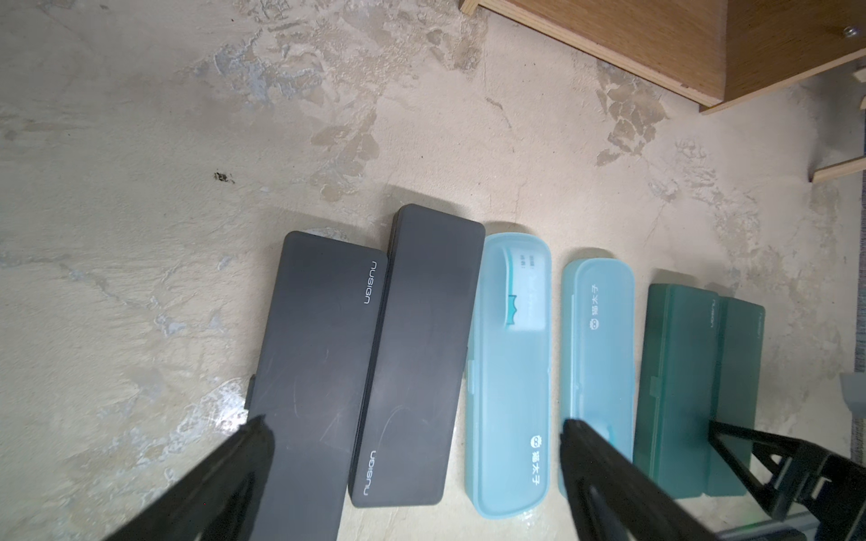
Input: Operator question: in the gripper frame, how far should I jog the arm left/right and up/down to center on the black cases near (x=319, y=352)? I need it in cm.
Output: left by 6.4 centimeters; down by 4.7 centimeters
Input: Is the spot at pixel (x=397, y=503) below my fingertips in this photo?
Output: yes
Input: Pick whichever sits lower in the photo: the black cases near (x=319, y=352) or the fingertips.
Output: the fingertips
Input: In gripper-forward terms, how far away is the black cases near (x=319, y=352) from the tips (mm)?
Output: 86 millimeters
